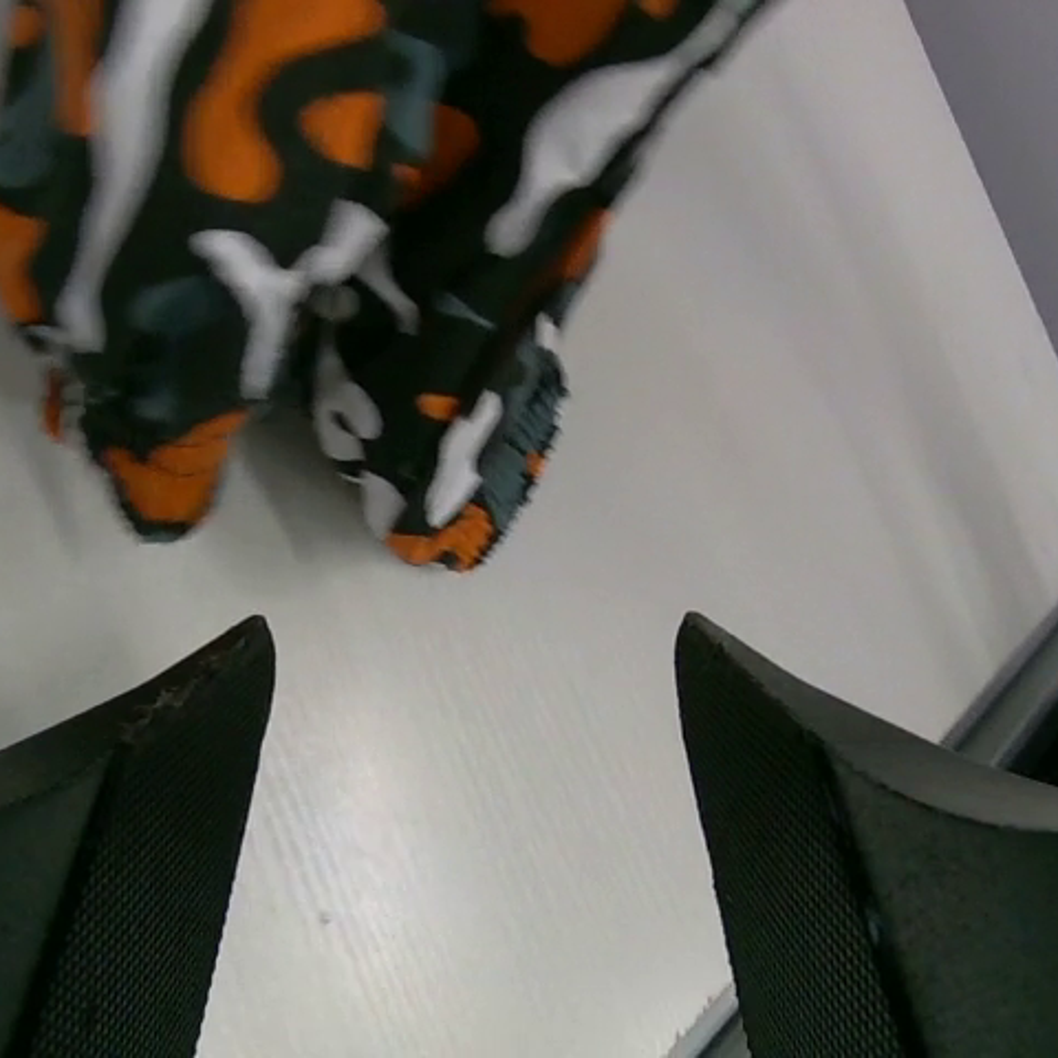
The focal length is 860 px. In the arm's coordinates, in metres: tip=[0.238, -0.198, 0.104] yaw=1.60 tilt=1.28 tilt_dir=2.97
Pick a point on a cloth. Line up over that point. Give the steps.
Cloth: at (333, 208)
Spot straight below the gripper: (271, 704)
Gap right in the image ≈ -0.035 m, after correcting for the viewing angle (in raw pixels, the point is right of the landing spot)
Gap up in the image ≈ 0.066 m
Image right, in the arm's axes = (cos(yaw), sin(yaw)) = (cos(1.60), sin(1.60)) = (-0.029, 1.000)
Image up, in the arm's axes = (-sin(yaw), cos(yaw)) = (-1.000, -0.029)
Move = gap right · image right + gap up · image up = -0.035 · (-0.029, 1.000) + 0.066 · (-1.000, -0.029) = (-0.065, -0.037) m
New position = tip + move = (0.238, -0.198) + (-0.065, -0.037) = (0.173, -0.235) m
Distance to move = √((-0.065)² + (-0.037)²) = 0.075 m
Already lined up (within 0.02 m)? 0.075 ≥ 0.02, so no
